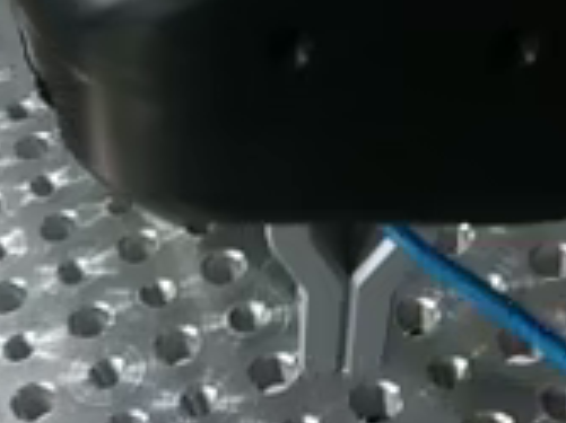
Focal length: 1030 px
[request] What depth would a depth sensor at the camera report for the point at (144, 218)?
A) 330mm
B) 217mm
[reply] B) 217mm
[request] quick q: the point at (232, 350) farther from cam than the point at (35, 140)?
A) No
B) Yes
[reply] A) No
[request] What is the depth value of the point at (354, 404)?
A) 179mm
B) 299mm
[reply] A) 179mm
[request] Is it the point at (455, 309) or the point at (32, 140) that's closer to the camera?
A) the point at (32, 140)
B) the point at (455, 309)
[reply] B) the point at (455, 309)
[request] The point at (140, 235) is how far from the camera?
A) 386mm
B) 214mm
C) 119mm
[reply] B) 214mm
